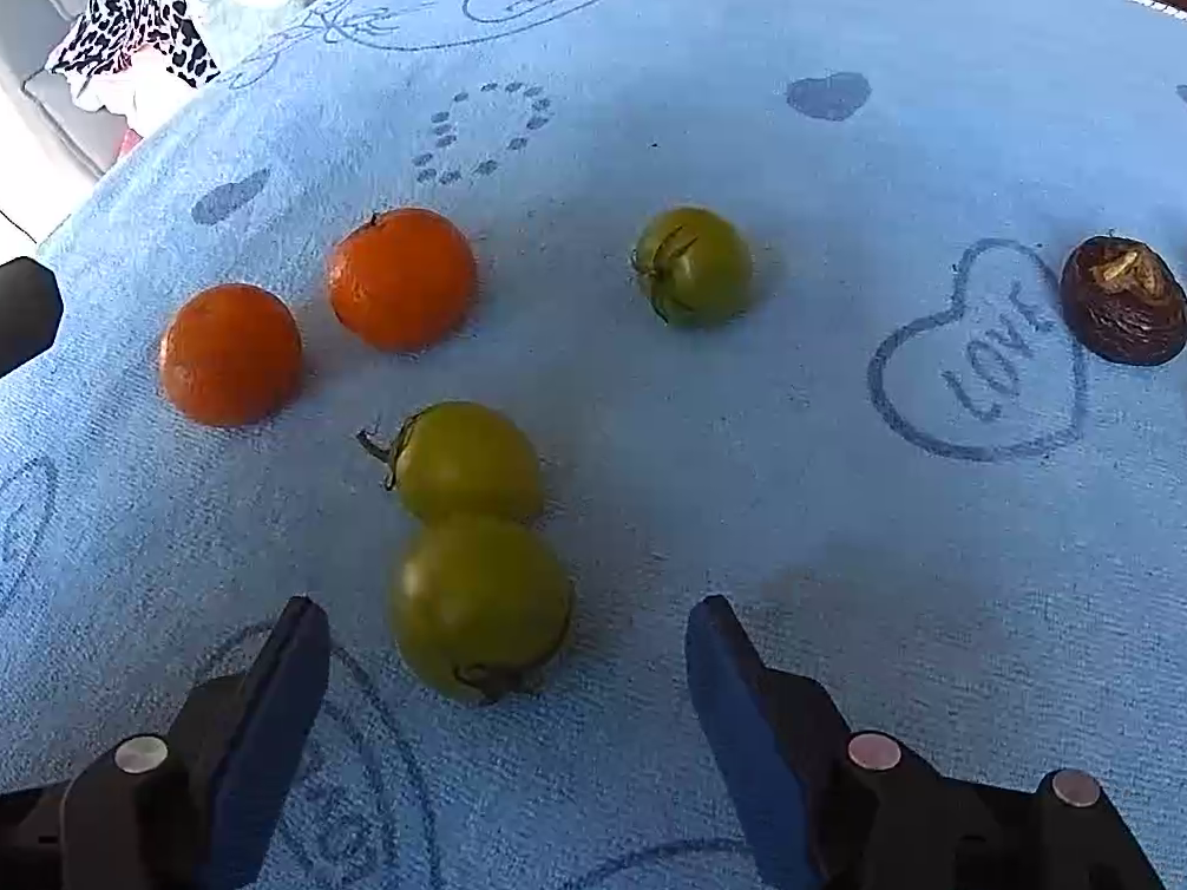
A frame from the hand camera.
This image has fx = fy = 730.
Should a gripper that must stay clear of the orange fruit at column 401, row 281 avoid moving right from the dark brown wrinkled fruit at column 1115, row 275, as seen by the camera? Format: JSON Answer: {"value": "no"}
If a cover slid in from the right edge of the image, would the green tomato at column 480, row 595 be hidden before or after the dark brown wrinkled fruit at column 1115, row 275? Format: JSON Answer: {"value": "after"}
